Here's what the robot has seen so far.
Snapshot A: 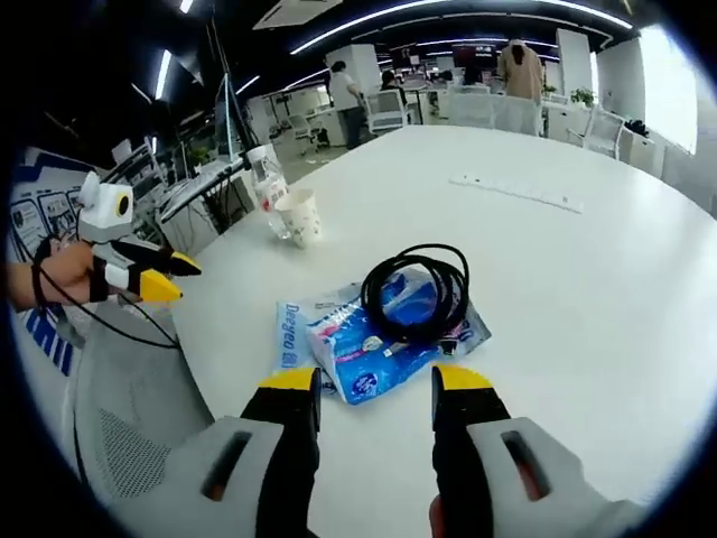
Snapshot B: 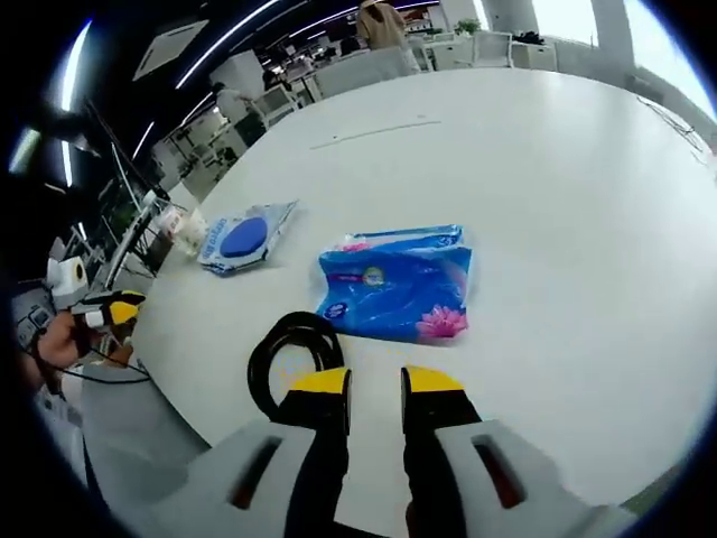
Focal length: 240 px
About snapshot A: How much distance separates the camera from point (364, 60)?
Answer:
321.6 centimeters or so.
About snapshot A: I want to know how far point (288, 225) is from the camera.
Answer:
Its depth is about 36.0 centimeters.
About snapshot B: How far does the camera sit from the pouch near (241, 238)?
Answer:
Depth: 33.8 centimeters.
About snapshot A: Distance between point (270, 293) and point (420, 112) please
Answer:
It's about 388.5 centimeters.
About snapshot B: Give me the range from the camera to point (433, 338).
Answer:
I'd estimate 17.0 centimeters.
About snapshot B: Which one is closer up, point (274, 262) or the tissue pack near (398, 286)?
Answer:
Going with the tissue pack near (398, 286).
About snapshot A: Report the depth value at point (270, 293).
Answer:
Estimated at 32.4 centimeters.
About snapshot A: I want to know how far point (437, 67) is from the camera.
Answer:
It's 307.6 centimeters away.
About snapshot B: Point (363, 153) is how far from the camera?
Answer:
It's about 38.6 centimeters away.
